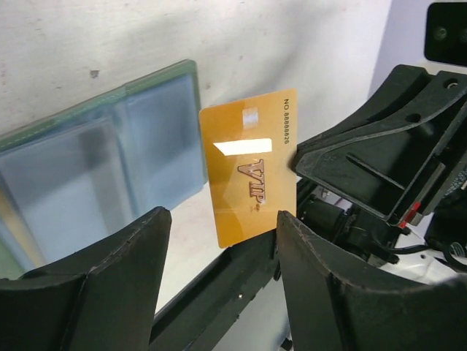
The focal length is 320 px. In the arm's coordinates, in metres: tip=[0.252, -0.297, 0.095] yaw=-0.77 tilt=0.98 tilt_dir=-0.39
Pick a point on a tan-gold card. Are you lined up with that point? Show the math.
Tan-gold card: pixel (248, 126)
Where the gripper would land if it went straight down: (115, 163)
Error right in the picture ≈ 0.039 m
Error up in the picture ≈ 0.029 m
Picture right, in the arm's axes = (cos(yaw), sin(yaw)) = (cos(-0.77), sin(-0.77)) = (0.718, -0.696)
Picture up, in the arm's axes = (-sin(yaw), cos(yaw)) = (0.696, 0.718)
Move = error right · picture right + error up · picture up = 0.039 · (0.718, -0.696) + 0.029 · (0.696, 0.718) = (0.048, -0.006) m
Target = tip + move = (0.252, -0.297) + (0.048, -0.006) = (0.300, -0.303) m
Length of the move = √(0.048² + (-0.006)²) = 0.048 m
Lined up (within 0.02 m)? 0.048 ≥ 0.02, so no
